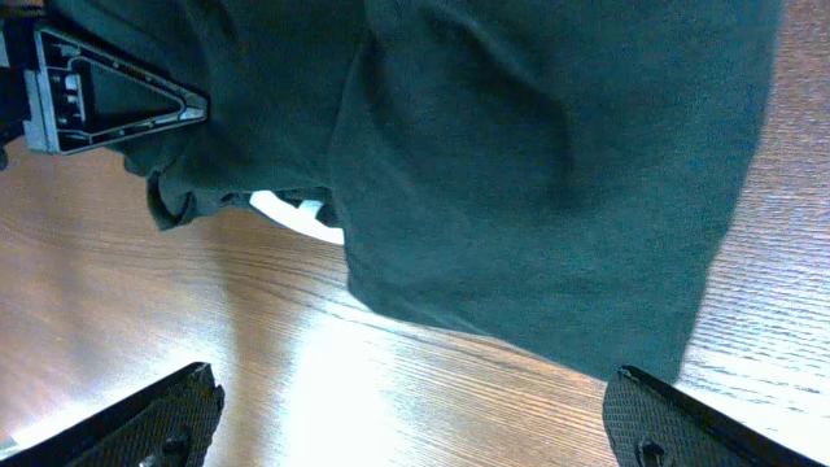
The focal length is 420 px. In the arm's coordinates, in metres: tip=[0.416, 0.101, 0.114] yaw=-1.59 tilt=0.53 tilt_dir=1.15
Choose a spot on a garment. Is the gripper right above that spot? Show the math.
Garment: pixel (520, 134)
Spot straight below the gripper: (530, 260)
Error right in the image ≈ -0.009 m
Error up in the image ≈ 0.056 m
Image right, in the arm's axes = (cos(yaw), sin(yaw)) = (cos(-1.59), sin(-1.59)) = (-0.019, -1.000)
Image up, in the arm's axes = (-sin(yaw), cos(yaw)) = (1.000, -0.019)
Move = error right × image right + error up × image up = -0.009 × (-0.019, -1.000) + 0.056 × (1.000, -0.019) = (0.056, 0.008) m
Target = tip + move = (0.416, 0.101) + (0.056, 0.008) = (0.472, 0.109) m
Length of the move = √(0.056² + 0.008²) = 0.057 m
Lined up (within 0.02 m)? 0.057 ≥ 0.02, so no
